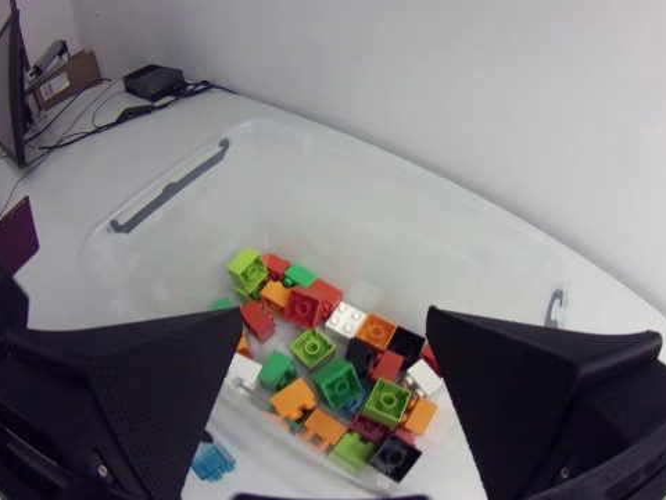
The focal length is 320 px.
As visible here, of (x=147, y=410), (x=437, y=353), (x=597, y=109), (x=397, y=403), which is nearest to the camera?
(x=147, y=410)

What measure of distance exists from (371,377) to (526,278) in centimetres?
15.5

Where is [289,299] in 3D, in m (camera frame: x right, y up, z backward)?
(-0.043, -0.048, -0.305)

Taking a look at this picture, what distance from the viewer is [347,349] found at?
27.7 cm

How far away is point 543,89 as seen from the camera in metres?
0.306

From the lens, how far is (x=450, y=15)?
0.319 metres

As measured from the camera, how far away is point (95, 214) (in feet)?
1.399

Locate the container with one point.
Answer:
(366, 153)

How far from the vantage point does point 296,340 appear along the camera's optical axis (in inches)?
11.26

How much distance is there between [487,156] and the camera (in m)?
0.427

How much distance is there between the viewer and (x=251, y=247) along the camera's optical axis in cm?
32.1

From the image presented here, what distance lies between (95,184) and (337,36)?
53.1 cm

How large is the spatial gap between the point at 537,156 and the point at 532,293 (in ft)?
0.968

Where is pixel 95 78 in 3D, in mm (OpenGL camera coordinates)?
(-1525, 1059, -1353)

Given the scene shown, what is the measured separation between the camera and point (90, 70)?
1292mm

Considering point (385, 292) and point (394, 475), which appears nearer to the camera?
point (394, 475)

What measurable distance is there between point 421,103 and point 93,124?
0.852 meters

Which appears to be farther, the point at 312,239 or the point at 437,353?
the point at 312,239
